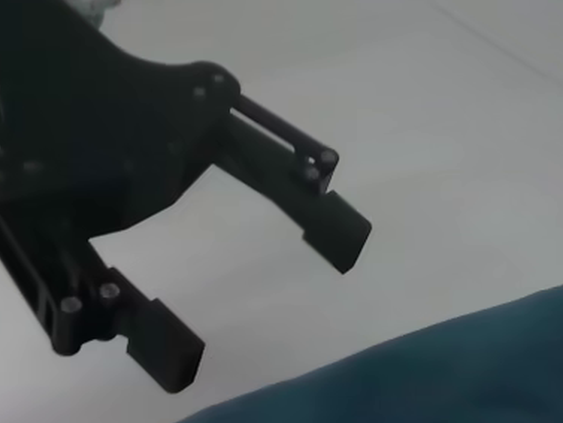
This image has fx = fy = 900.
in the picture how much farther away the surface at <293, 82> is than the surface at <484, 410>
~33.9 centimetres
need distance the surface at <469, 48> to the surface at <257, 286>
~29.5 centimetres
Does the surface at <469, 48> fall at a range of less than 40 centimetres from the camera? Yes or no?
No
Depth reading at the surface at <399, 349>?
~33.1 centimetres
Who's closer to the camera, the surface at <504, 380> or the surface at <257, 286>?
The surface at <504, 380>
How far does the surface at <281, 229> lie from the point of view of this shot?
~49.1 centimetres
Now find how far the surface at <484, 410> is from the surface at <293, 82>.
~37.8 centimetres
